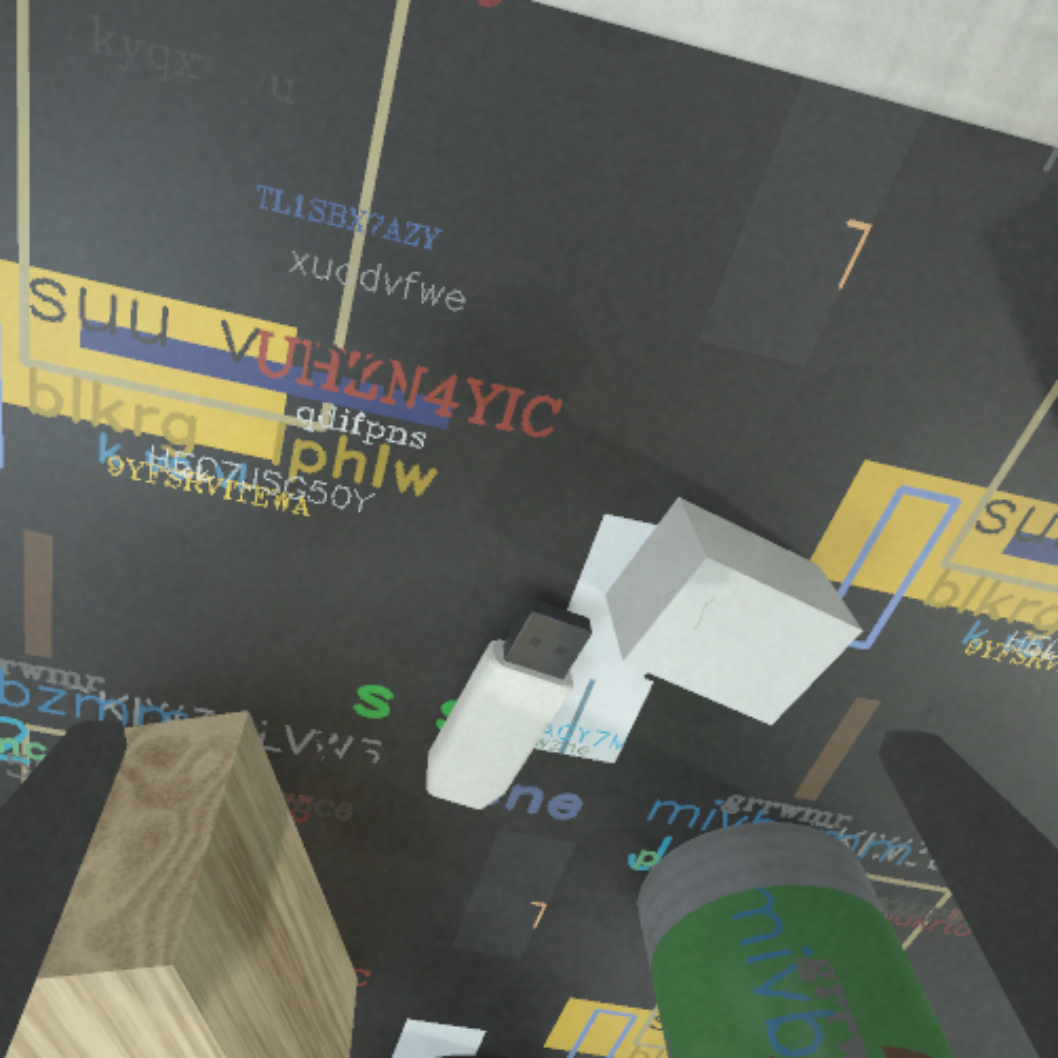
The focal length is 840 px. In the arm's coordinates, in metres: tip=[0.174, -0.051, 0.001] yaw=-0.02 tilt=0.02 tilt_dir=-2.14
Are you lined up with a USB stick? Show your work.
USB stick: pixel (506, 707)
Going straight down, the gripper lands at: (493, 584)
Offset right in the picture ≈ 0.003 m
Offset up in the picture ≈ -0.022 m
Picture right, in the arm's axes = (cos(yaw), sin(yaw)) = (cos(-0.02), sin(-0.02)) = (1.000, -0.020)
Picture up, in the arm's axes = (-sin(yaw), cos(yaw)) = (0.020, 1.000)
Move = offset right × picture right + offset up × picture up = 0.003 × (1.000, -0.020) + (-0.022) × (0.020, 1.000) = (0.003, -0.022) m
Goal = tip + move = (0.174, -0.051) + (0.003, -0.022) = (0.177, -0.073) m
Length of the move = √(0.003² + (-0.022)²) = 0.022 m
Lined up (within 0.02 m)? 0.022 ≥ 0.02, so no
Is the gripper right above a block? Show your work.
Block: pixel (728, 614)
Going straight down, the gripper lands at: (493, 584)
Offset right in the picture ≈ 0.036 m
Offset up in the picture ≈ 0.009 m, after correcting for the viewing angle (in raw pixels, the point is below the landing spot)
Picture right, in the arm's axes = (cos(yaw), sin(yaw)) = (cos(-0.02), sin(-0.02)) = (1.000, -0.020)
Picture up, in the arm's axes = (-sin(yaw), cos(yaw)) = (0.020, 1.000)
Move = offset right × picture right + offset up × picture up = 0.036 × (1.000, -0.020) + 0.009 × (0.020, 1.000) = (0.036, 0.008) m
Goal = tip + move = (0.174, -0.051) + (0.036, 0.008) = (0.210, -0.043) m
Length of the move = √(0.036² + 0.008²) = 0.037 m
Lined up (within 0.02 m)? 0.037 ≥ 0.02, so no
